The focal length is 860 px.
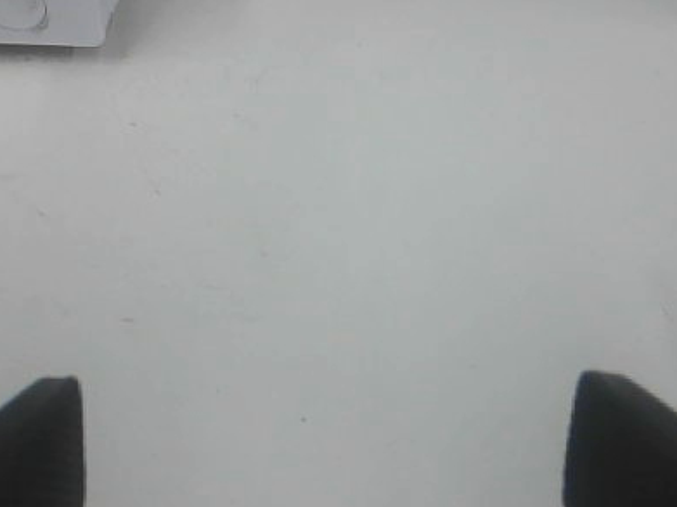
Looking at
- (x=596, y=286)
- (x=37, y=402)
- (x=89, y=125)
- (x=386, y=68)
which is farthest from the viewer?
(x=386, y=68)

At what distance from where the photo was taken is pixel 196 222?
0.449m

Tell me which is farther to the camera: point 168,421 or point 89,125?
point 89,125

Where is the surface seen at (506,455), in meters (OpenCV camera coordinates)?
(0.073, 0.088, 0.385)

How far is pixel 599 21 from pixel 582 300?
9.24 inches

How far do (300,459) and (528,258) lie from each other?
0.532 ft

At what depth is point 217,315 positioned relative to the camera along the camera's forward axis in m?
0.416

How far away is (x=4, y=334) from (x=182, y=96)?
0.178m

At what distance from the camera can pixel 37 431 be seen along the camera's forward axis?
0.100m

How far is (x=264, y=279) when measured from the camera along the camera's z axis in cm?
43.1

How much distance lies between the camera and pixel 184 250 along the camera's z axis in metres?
0.438

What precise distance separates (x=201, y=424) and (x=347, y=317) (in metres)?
0.086

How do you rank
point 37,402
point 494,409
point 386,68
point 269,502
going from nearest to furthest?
point 37,402 → point 269,502 → point 494,409 → point 386,68

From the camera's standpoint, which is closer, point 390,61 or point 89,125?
point 89,125

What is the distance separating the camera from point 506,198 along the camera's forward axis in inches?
18.77

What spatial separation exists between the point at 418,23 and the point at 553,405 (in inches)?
10.96

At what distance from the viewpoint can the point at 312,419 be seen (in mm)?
388

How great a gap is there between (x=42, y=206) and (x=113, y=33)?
14.2cm

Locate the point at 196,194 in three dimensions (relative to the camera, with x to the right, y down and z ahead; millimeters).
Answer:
(-76, -32, 460)

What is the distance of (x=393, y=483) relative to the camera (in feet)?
1.225

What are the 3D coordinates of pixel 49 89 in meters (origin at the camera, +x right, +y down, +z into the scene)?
(-0.169, -0.096, 0.501)

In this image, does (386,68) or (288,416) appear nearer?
(288,416)

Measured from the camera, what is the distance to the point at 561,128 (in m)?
0.514
